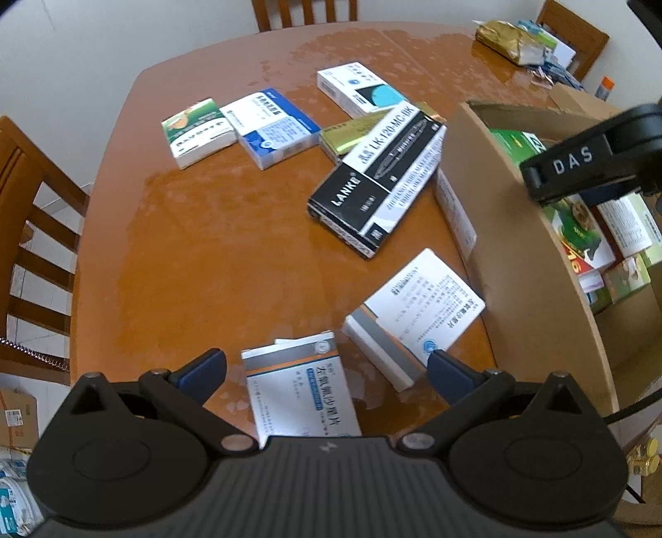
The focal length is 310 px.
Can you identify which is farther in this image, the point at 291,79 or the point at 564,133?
the point at 291,79

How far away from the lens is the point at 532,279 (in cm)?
13.8

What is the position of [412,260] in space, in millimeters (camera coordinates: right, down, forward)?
(64, -15, 230)

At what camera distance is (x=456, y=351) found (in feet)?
0.653

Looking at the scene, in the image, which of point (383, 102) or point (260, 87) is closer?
point (383, 102)

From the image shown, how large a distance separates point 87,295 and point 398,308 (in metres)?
0.270

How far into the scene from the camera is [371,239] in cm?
20.9

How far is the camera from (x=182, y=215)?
253 millimetres

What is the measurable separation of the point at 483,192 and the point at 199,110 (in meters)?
0.307

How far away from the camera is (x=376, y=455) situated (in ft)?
0.178

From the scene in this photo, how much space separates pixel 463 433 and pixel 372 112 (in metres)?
0.292

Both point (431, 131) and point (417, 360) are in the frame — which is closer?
point (417, 360)

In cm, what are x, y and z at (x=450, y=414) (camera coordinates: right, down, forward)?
(3.1, 3.3, 6.8)

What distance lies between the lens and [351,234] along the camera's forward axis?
0.215m

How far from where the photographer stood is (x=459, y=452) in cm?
5.1

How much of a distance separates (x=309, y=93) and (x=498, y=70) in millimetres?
341

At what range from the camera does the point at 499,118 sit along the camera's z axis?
175mm

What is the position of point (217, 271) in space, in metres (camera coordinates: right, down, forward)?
(-0.086, -0.006, 0.229)

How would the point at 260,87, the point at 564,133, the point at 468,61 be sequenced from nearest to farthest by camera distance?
1. the point at 564,133
2. the point at 260,87
3. the point at 468,61

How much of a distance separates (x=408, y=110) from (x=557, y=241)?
18.4cm

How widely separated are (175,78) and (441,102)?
1.328 feet

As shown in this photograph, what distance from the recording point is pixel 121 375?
0.194 m

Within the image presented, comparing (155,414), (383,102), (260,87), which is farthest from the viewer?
(260,87)
